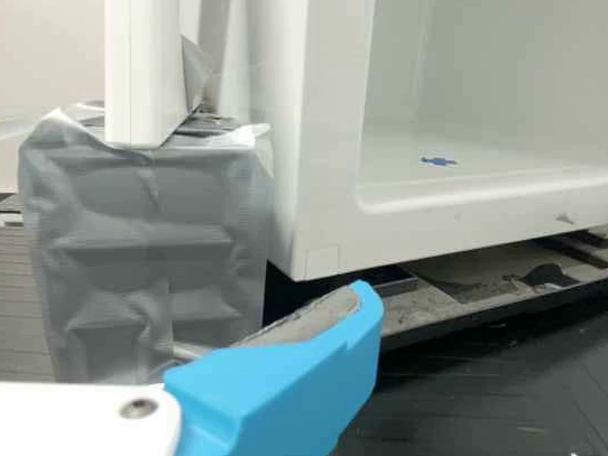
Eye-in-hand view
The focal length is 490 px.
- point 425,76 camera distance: 53.7 centimetres
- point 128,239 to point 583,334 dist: 24.7 centimetres
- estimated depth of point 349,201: 24.4 centimetres
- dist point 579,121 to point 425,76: 18.9 centimetres
